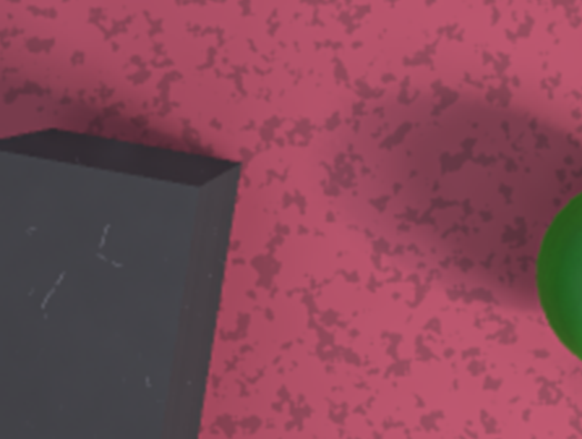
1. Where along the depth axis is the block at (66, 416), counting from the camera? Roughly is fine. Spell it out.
twenty-one centimetres
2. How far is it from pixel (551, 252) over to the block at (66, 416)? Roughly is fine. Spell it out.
nine centimetres
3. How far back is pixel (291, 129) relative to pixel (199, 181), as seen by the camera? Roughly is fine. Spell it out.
three centimetres
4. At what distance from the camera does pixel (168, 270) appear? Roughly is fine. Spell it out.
twenty centimetres
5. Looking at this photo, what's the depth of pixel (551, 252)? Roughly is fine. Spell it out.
twenty-one centimetres
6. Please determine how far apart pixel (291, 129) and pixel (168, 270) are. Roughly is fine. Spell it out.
five centimetres
